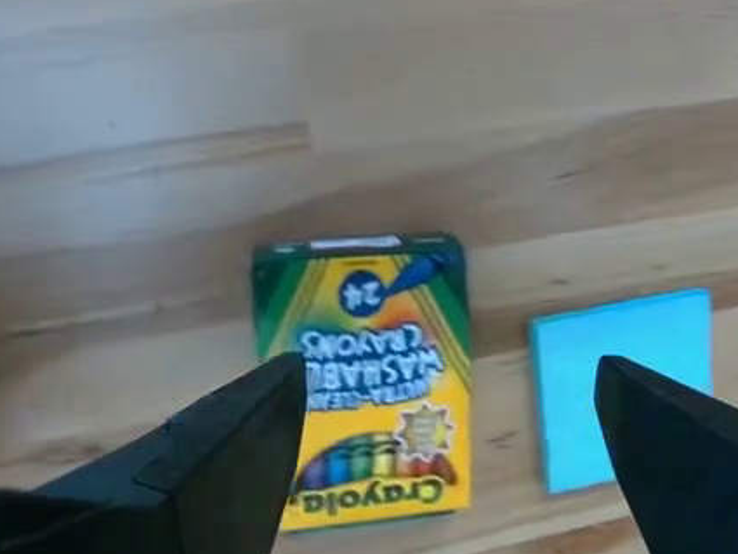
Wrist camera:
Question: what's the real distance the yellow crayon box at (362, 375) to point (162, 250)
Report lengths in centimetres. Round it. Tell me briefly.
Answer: Around 9 cm, point to point.

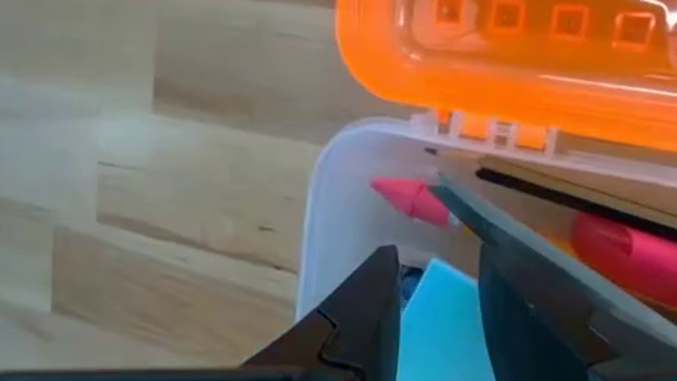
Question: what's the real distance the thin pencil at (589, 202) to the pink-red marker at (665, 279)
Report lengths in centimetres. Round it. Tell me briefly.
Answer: Around 3 cm, point to point.

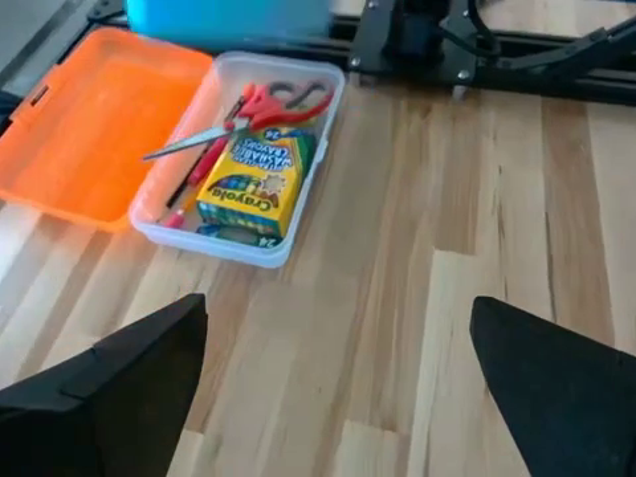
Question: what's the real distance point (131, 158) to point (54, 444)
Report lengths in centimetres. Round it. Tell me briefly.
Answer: Around 40 cm, point to point.

